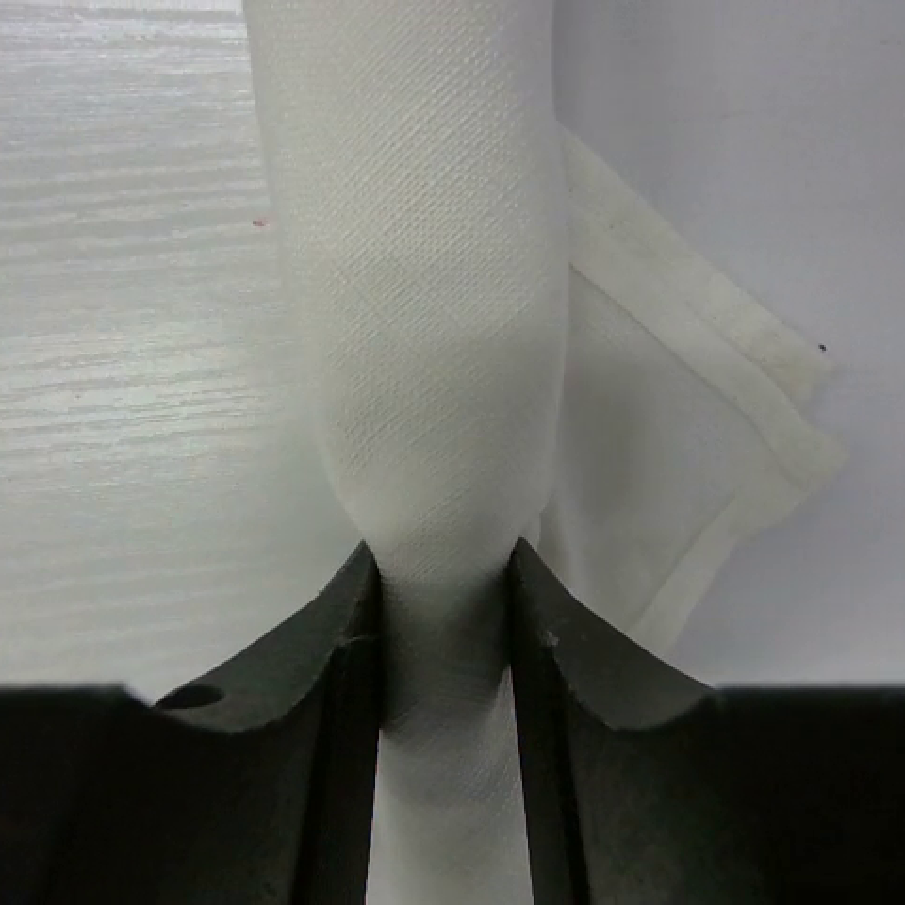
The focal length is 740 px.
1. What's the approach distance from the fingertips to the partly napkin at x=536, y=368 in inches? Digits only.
0.3
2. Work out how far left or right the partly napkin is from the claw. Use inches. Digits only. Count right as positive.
+0.6
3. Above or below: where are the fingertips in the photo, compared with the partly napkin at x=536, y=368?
below
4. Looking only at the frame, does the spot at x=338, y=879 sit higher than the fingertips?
no
